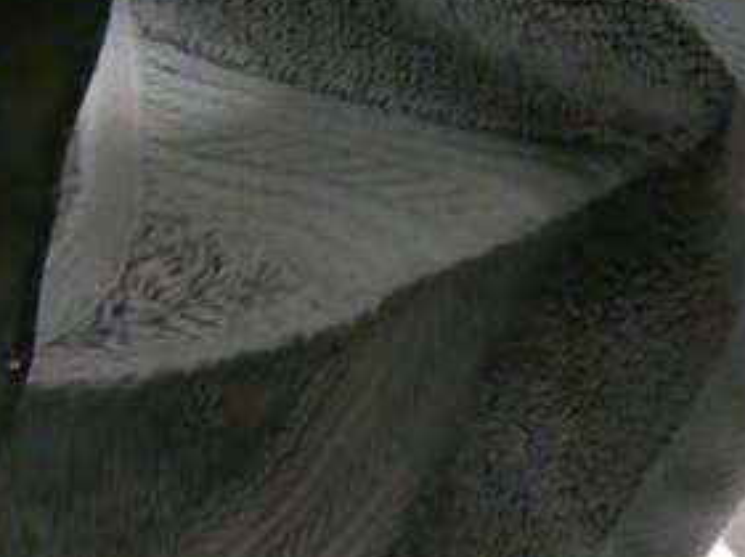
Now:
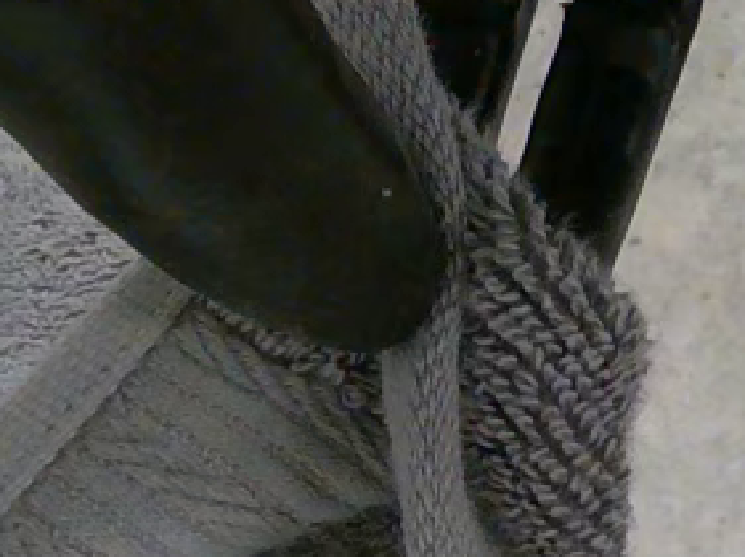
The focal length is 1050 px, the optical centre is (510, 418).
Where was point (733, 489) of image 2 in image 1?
out of view
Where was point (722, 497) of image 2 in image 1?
out of view
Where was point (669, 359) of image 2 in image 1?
out of view
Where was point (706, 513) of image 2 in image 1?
out of view
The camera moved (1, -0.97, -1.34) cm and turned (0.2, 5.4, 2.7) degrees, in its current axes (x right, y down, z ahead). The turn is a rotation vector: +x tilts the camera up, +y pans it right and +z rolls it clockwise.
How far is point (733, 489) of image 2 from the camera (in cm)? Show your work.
In image 1: out of view, so can't triangulate
Estimated depth ≈ 60.2 cm
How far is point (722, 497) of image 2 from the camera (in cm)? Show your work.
In image 1: out of view, so can't triangulate
Estimated depth ≈ 60.4 cm
